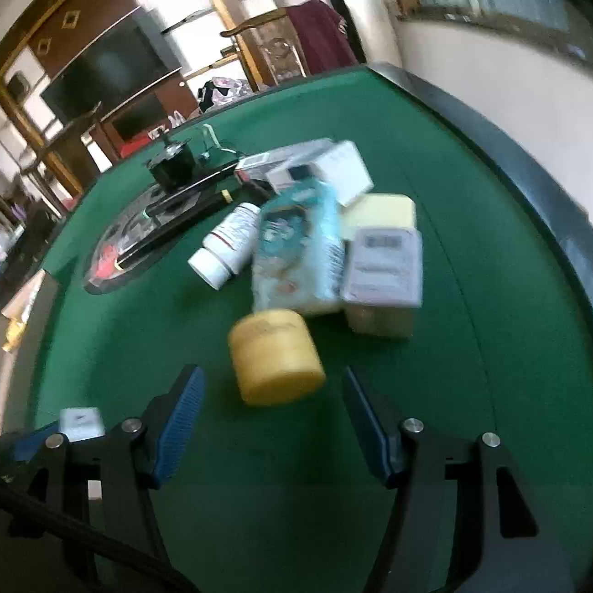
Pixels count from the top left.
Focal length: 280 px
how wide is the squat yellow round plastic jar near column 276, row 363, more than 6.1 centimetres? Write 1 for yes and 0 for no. 0
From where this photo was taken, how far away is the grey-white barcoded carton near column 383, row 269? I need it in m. 0.118 metres
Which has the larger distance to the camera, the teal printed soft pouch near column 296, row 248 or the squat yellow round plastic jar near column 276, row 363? The teal printed soft pouch
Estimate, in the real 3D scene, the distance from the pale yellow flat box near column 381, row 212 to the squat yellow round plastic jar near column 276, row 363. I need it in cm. 11.0 centimetres
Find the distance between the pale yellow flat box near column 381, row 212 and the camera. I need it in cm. 15.4 centimetres
